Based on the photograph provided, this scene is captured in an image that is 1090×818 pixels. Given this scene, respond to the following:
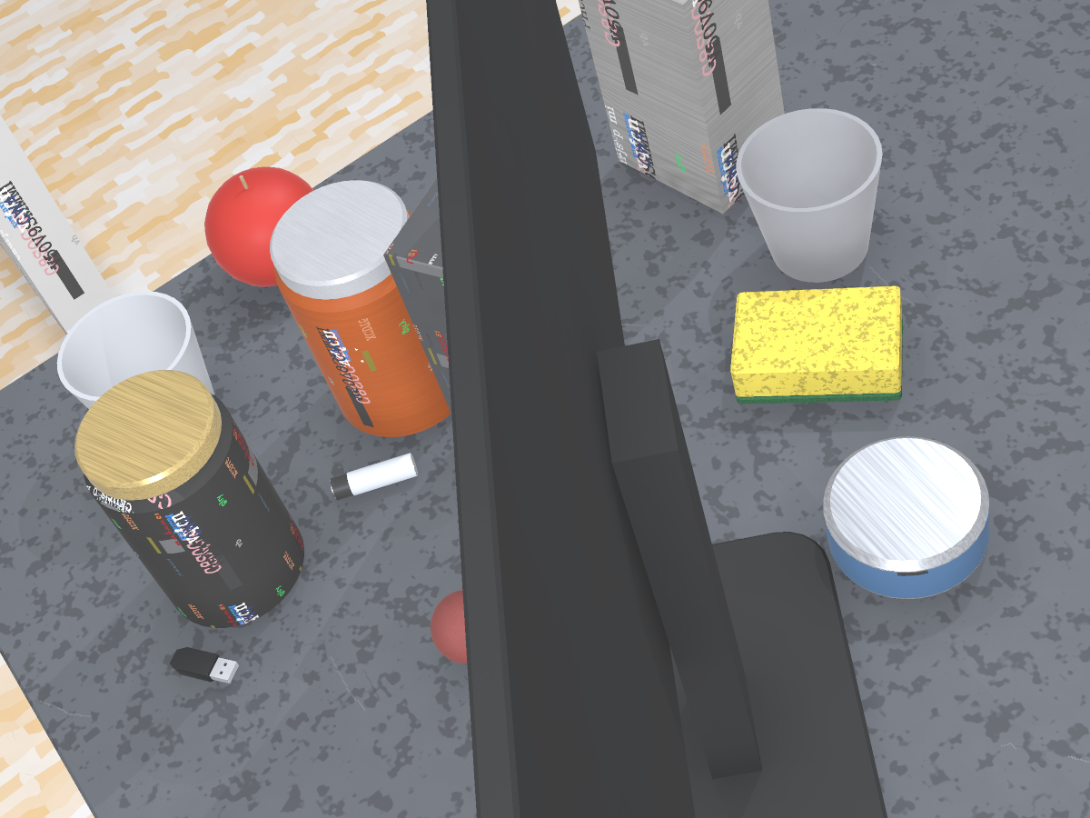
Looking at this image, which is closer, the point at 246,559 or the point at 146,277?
the point at 246,559

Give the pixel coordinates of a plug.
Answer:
[203, 665]

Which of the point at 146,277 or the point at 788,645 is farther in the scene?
the point at 146,277

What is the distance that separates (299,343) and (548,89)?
0.428 meters

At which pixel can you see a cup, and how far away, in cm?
(813, 176), 104.5 cm

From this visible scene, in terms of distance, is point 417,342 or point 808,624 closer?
point 808,624

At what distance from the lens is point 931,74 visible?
3.669 ft

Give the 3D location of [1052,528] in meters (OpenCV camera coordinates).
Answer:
(0.267, 0.063, 0.894)

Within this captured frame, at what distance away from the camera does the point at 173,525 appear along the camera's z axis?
0.883 m

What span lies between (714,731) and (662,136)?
1.379 feet

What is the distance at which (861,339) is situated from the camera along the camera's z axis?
0.957 m

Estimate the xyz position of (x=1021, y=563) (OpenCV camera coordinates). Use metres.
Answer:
(0.248, 0.080, 0.885)

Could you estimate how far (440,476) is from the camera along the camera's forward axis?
1.003m

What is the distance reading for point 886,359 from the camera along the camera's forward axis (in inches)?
37.20

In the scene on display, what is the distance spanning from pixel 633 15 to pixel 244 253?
0.948ft

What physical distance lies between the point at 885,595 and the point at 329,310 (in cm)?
33.6

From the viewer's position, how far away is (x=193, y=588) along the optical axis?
93.0 centimetres

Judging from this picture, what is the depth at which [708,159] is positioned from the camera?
1047 mm

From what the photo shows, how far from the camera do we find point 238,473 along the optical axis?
89.7cm
